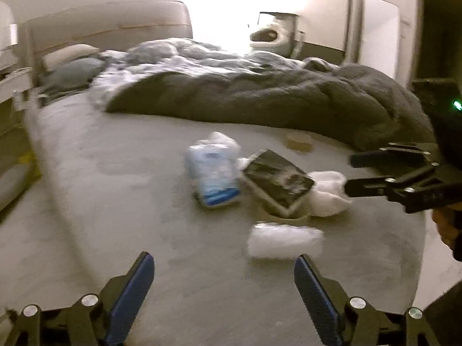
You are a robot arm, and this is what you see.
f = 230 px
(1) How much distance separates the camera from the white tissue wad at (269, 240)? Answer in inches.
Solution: The white tissue wad at (269, 240) sits about 7.2 inches away.
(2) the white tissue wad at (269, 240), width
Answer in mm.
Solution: 30 millimeters or so.
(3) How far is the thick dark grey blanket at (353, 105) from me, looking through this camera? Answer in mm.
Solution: Approximately 334 millimeters.
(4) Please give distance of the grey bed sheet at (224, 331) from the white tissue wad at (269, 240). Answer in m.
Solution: Straight line: 0.084 meters.
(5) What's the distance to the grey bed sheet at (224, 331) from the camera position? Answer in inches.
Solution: 6.1 inches from the camera.
